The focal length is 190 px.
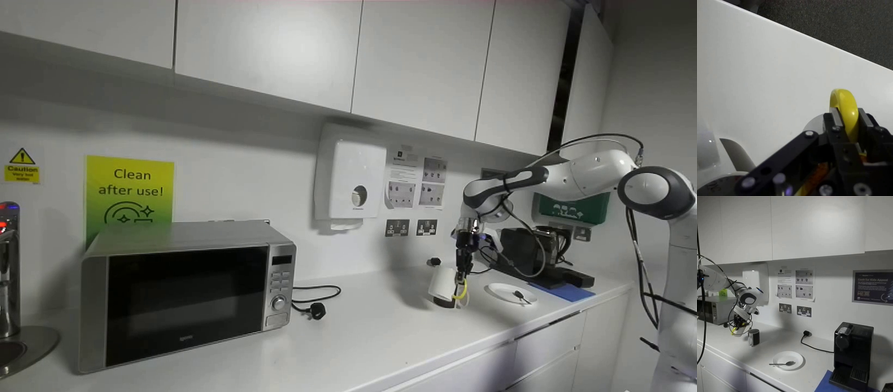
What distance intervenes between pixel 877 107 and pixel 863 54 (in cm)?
130.1

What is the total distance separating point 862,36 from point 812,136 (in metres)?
1.62

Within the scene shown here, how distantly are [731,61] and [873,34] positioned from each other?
1.63 meters

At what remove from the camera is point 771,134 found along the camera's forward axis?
285 mm

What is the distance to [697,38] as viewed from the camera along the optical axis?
0.739ft

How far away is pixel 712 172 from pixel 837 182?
0.12 m

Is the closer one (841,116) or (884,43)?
(841,116)

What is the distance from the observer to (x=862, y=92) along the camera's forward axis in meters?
0.37

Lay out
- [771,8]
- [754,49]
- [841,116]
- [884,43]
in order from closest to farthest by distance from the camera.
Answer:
[841,116]
[754,49]
[771,8]
[884,43]

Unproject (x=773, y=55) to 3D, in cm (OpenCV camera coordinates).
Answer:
(-3.0, -6.0, 27.1)

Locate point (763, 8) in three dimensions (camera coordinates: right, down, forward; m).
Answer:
(-0.187, -0.537, 1.133)

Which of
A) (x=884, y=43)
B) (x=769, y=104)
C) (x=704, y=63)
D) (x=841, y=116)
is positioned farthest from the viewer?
(x=884, y=43)

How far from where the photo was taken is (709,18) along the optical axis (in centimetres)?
22.8

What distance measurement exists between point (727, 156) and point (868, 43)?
1649mm

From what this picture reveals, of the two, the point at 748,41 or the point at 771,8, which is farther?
the point at 771,8

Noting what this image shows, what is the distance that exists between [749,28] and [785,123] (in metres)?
0.15

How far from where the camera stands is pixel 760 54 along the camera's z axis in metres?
0.26

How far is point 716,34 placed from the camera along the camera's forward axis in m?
0.23

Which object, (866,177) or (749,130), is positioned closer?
(866,177)

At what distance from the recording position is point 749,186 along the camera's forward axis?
0.262ft

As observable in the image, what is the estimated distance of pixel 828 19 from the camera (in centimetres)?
135.9

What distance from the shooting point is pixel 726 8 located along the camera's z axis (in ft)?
0.77

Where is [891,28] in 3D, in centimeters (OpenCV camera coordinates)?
(90.8, -65.4, 168.7)
